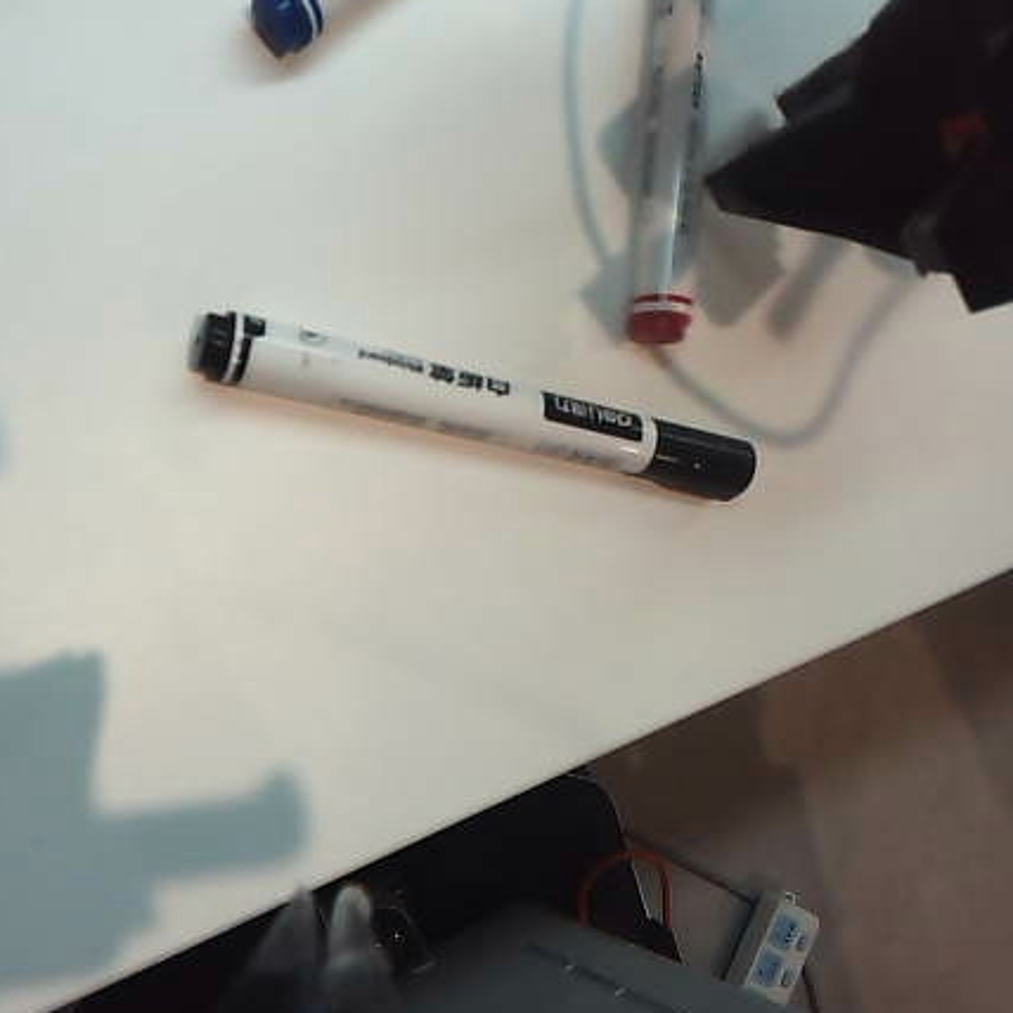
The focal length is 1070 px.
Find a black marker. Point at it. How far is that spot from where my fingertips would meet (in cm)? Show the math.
Where the fingertips would meet: pixel (322, 944), depth ≈ 9.5 cm
Black marker: pixel (247, 351), depth ≈ 22.9 cm
Forward = object depth - fingertip depth = 22.9 - 9.5 = 13.4 cm
Right of the fingertips ≈ -2.9 cm
Down from the fingertips ≈ -7.3 cm
Distance = √(forward² + right² + down²) = √(13.4² + (-2.9)² + (-7.3)²) = 15.5 cm
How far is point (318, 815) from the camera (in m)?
0.25
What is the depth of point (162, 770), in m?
0.23
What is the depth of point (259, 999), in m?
0.08
